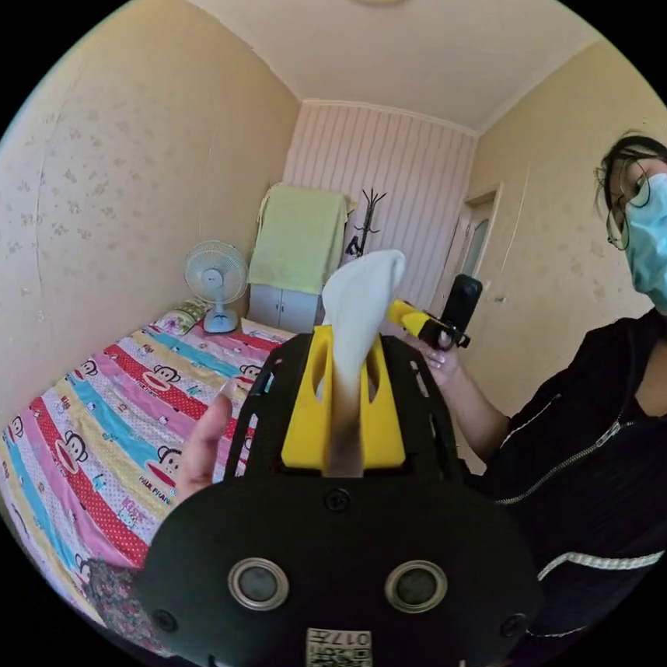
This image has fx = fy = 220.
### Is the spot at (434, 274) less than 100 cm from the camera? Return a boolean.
False

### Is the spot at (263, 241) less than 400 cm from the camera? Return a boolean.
True

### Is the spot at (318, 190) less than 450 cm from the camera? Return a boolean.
True

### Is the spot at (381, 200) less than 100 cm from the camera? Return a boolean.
False

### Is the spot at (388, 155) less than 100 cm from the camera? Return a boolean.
False

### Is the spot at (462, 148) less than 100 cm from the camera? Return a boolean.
False

